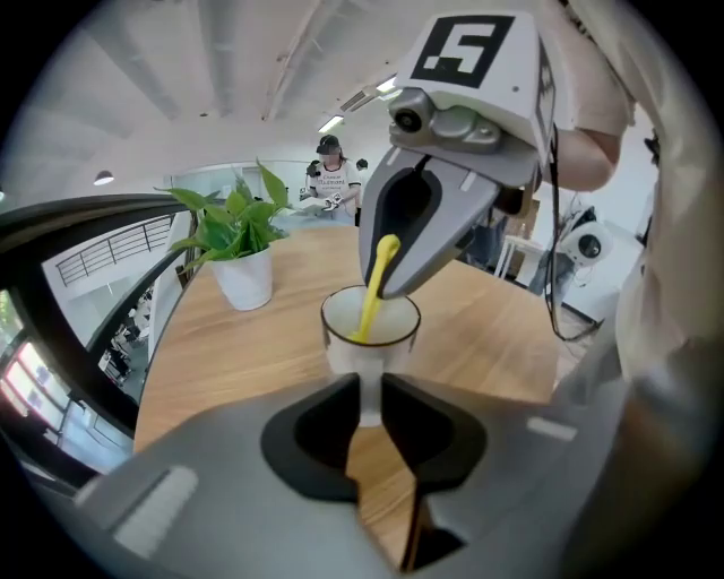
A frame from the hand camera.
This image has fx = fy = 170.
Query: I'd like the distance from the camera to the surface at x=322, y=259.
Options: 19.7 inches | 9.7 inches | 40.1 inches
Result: 19.7 inches
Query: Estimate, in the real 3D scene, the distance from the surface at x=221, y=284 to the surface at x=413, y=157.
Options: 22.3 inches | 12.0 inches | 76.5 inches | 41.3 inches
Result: 12.0 inches
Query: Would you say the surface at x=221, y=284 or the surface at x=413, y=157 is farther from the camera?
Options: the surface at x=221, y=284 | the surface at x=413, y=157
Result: the surface at x=221, y=284
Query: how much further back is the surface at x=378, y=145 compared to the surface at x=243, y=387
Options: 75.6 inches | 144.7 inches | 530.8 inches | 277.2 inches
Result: 144.7 inches
